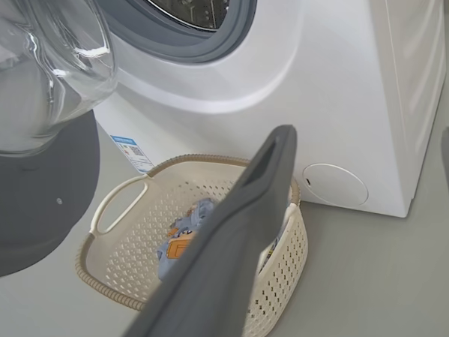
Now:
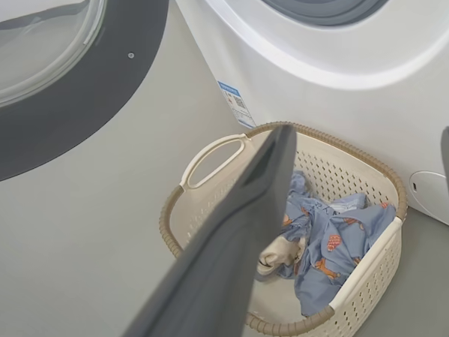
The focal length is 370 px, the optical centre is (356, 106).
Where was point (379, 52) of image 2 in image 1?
[251, 76]
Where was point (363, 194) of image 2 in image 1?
hidden
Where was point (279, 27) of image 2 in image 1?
[162, 71]
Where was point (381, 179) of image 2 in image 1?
hidden
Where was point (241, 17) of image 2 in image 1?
[125, 69]
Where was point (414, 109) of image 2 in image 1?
[288, 115]
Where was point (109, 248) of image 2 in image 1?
[22, 322]
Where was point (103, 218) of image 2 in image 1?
[9, 297]
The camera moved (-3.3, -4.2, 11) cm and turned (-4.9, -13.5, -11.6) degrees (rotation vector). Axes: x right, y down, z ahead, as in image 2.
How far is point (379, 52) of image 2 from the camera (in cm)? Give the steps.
Match in image 1: (251, 76)
Lens distortion: small
With the camera's turn undone = (251, 76) rotated by (4.9, 13.5, 11.6) degrees = (351, 34)
Parallax in x = 351 - 379 = -28 px
Pixels from centre = 351 - 356 = -5 px
Depth = (focal length · move right - pixels from centre · move ahead) / parallax = (370 · (-3.3) - (-5) · 11) / (-28) = (-1221 - (-55)) / (-28) = -1166 / (-28) = 41.6 cm
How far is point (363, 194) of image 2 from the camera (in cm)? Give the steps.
Match in image 1: hidden, so can't triangulate
Depth ≈ 52.3 cm
